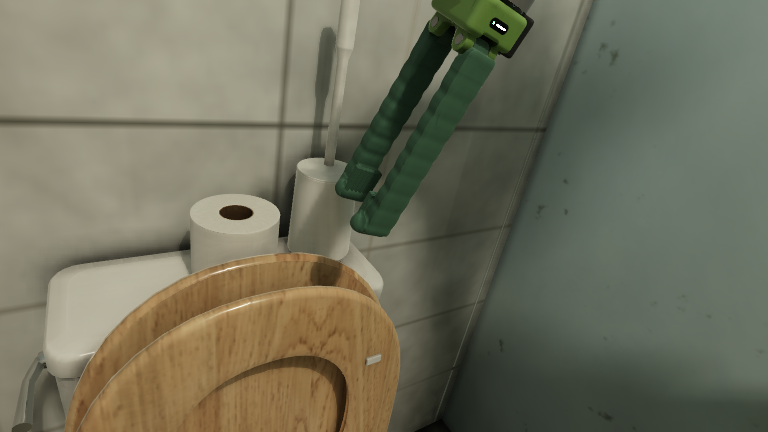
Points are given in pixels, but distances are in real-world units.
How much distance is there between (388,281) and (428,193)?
0.713 ft

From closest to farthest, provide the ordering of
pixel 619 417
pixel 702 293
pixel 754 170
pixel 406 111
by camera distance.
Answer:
pixel 406 111
pixel 754 170
pixel 702 293
pixel 619 417

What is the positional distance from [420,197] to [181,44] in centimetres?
50.0

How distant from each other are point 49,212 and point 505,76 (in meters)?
0.766

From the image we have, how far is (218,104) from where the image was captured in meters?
0.564

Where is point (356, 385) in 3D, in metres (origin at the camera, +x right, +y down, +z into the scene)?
(-0.038, 0.236, 0.584)

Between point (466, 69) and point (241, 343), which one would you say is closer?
point (466, 69)

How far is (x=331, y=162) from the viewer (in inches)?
24.39

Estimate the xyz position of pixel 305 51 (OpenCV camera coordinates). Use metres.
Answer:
(-0.111, -0.232, 0.592)

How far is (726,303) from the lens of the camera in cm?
71.3

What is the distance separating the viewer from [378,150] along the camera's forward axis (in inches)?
17.34

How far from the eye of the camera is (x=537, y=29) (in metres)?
0.806

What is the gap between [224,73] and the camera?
1.804 feet

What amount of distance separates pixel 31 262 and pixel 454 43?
57.8 cm

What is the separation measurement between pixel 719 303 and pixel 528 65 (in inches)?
21.57

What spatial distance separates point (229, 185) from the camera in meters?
0.626

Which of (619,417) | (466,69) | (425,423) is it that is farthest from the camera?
(425,423)

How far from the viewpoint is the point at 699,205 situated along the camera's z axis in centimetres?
73.1

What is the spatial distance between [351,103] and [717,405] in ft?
2.698

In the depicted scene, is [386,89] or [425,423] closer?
[386,89]

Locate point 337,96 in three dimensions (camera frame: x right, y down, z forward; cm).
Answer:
(-6.4, -16.4, 57.6)

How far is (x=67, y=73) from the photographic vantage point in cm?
46.5

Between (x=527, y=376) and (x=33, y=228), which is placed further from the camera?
(x=527, y=376)
